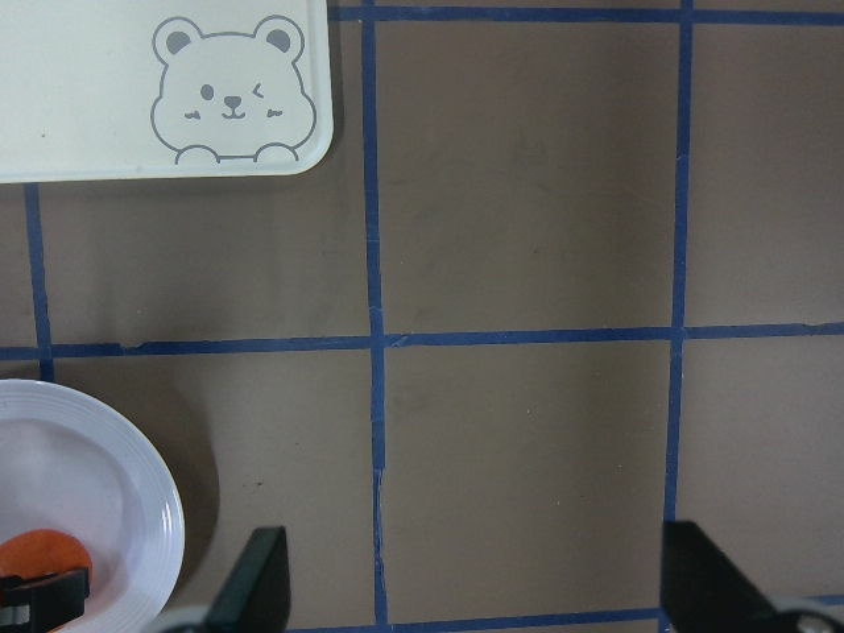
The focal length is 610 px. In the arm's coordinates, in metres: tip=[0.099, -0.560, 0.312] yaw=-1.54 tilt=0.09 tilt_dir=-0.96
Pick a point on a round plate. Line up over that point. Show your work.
Round plate: at (83, 475)
Spot straight below the gripper: (412, 365)
Gap right in the image ≈ -0.251 m
Gap up in the image ≈ -0.074 m
Image right, in the arm's axes = (cos(yaw), sin(yaw)) = (cos(-1.54), sin(-1.54)) = (0.031, -1.000)
Image up, in the arm's axes = (-sin(yaw), cos(yaw)) = (1.000, 0.031)
Move = gap right × image right + gap up × image up = -0.251 × (0.031, -1.000) + (-0.074) × (1.000, 0.031) = (-0.082, 0.249) m
Goal = tip + move = (0.099, -0.560) + (-0.082, 0.249) = (0.017, -0.311) m
Distance to move = √((-0.082)² + 0.249²) = 0.262 m
Lined up before moving (within 0.02 m)? 0.262 ≥ 0.02, so no
